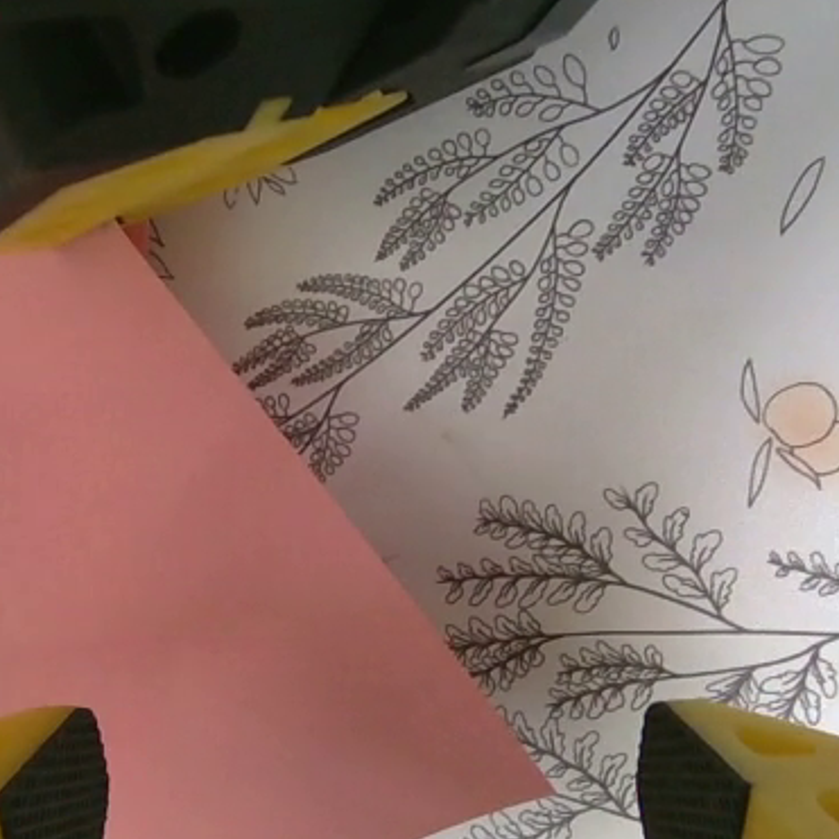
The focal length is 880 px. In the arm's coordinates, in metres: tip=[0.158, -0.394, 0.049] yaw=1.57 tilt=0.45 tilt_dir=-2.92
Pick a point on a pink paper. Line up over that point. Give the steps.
Pink paper: pixel (7, 491)
Where the gripper would land: (392, 658)
Error right in the picture ~ -0.058 m
Error up in the picture ~ 0.024 m
Picture right, in the arm's axes = (cos(yaw), sin(yaw)) = (cos(1.57), sin(1.57)) = (0.001, 1.000)
Picture up, in the arm's axes = (-sin(yaw), cos(yaw)) = (-1.000, 0.001)
Move = error right * picture right + error up * picture up = -0.058 * (0.001, 1.000) + 0.024 * (-1.000, 0.001) = (-0.024, -0.058) m
New position = tip + move = (0.158, -0.394) + (-0.024, -0.058) = (0.134, -0.452) m
Distance to move = sqrt((-0.024)**2 + (-0.058)**2) = 0.063 m
Already lined up (within 0.02 m)? 0.063 >= 0.02, so no
